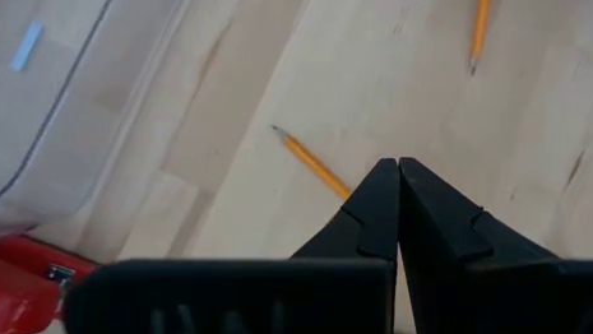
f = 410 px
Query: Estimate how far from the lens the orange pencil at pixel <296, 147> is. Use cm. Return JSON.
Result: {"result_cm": 30.5}
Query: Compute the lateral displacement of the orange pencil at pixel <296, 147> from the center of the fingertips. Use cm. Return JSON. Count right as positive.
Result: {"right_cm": -5.6}
